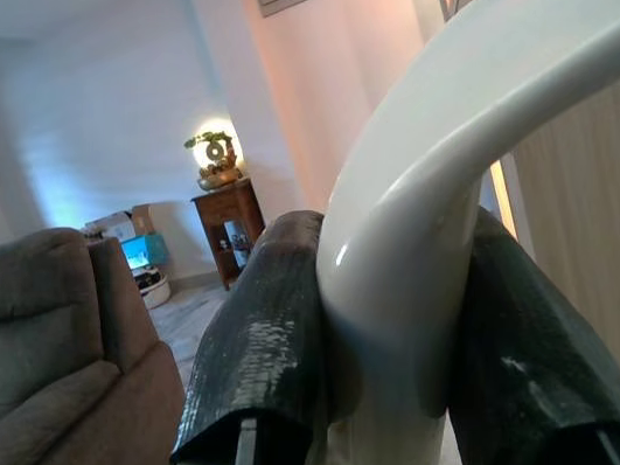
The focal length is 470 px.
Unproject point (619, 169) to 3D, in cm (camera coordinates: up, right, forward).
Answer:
(12.2, 59.9, 93.0)

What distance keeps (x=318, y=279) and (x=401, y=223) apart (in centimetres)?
1.7

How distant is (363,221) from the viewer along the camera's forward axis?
0.058m

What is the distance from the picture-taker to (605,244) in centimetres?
98.8

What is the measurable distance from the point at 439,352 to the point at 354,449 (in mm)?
22

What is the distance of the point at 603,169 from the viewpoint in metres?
0.938

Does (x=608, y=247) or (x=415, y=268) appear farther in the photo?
(x=608, y=247)

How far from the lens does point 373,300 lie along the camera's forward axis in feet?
0.201

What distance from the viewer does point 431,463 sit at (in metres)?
0.087

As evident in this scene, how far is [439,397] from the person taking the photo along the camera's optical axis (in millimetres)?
75

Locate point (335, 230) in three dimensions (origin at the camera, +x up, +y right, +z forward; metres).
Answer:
(0.000, 0.003, 0.064)

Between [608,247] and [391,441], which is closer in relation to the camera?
[391,441]

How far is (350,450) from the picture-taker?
0.076 m

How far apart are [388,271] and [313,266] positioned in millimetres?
15

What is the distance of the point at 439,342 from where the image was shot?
0.067m

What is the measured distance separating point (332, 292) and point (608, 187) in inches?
41.95

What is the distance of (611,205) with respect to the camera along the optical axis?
3.140 feet

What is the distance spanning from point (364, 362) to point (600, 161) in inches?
41.13

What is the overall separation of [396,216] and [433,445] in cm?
4.8

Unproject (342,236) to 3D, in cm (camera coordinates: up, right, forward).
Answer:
(0.0, 0.4, 6.1)
